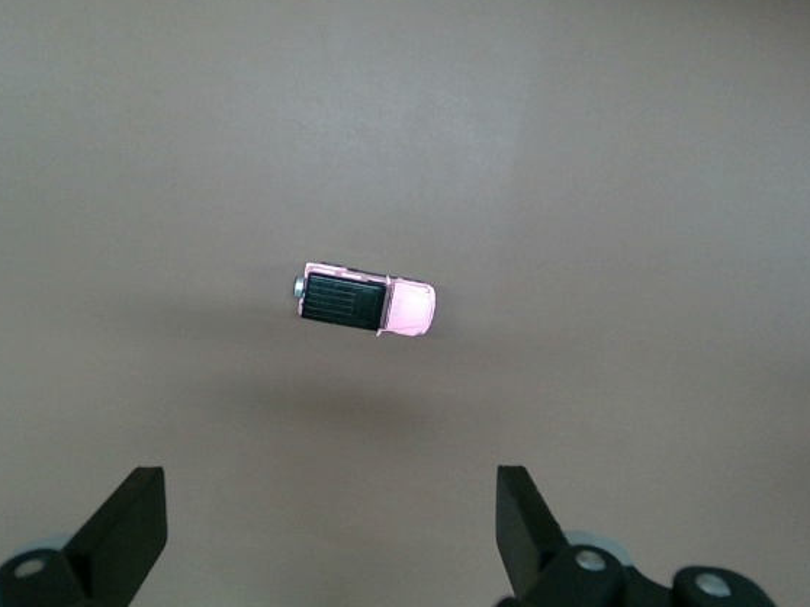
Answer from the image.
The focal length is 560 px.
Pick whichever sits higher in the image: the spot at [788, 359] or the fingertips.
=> the spot at [788, 359]
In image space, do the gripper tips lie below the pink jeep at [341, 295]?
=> yes
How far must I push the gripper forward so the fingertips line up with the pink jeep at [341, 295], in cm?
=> about 33.7 centimetres
